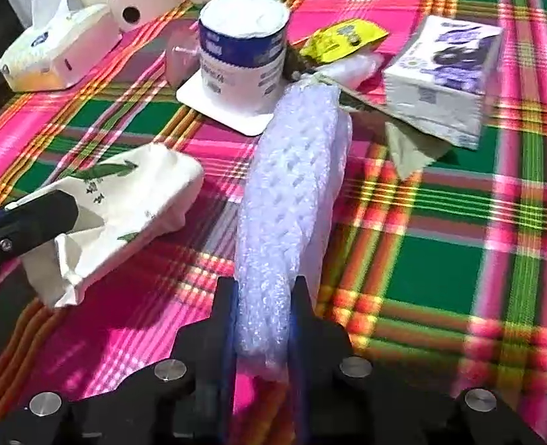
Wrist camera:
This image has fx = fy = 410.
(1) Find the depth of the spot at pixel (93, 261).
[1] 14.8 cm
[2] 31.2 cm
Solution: [1]
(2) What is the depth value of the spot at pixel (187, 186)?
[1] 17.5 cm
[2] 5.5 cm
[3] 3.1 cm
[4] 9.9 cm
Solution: [1]
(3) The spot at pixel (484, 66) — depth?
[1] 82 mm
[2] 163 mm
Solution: [2]
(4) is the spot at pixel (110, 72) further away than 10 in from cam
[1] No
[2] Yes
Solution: [2]
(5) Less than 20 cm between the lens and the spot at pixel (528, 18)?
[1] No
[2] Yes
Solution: [1]
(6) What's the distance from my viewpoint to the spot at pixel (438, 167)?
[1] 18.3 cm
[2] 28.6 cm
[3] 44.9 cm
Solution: [1]
